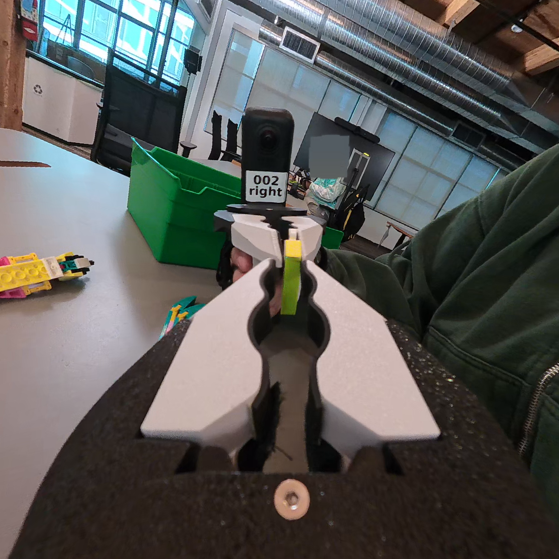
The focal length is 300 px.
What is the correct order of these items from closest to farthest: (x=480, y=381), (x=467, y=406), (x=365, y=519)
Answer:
1. (x=365, y=519)
2. (x=467, y=406)
3. (x=480, y=381)

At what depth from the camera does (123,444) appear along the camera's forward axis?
61mm

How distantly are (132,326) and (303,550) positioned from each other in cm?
23.3

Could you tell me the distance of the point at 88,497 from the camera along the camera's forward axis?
0.172 feet

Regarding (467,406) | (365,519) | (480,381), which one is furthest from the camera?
(480,381)

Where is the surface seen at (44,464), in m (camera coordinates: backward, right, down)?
(-0.135, -0.106, 0.084)

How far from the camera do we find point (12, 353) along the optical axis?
0.587 ft

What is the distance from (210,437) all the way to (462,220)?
1.316 feet

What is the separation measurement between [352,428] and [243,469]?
0.428 ft

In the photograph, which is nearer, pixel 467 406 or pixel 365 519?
pixel 365 519

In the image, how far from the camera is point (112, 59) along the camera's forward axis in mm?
1726

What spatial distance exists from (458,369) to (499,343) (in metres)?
0.042

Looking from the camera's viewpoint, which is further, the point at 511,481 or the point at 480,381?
the point at 480,381

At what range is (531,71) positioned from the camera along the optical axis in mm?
3840

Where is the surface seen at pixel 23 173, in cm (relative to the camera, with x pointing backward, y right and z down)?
(-44.4, -36.2, -14.9)

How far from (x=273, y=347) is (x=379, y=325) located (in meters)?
0.214

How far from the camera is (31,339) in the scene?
0.634 ft

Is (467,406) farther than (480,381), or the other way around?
(480,381)

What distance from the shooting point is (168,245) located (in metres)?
0.352

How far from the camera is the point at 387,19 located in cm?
382.7

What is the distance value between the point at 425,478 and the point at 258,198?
276 millimetres

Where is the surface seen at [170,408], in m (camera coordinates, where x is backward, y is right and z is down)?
(-0.068, -0.025, 0.030)

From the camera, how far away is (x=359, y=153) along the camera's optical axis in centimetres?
283.0
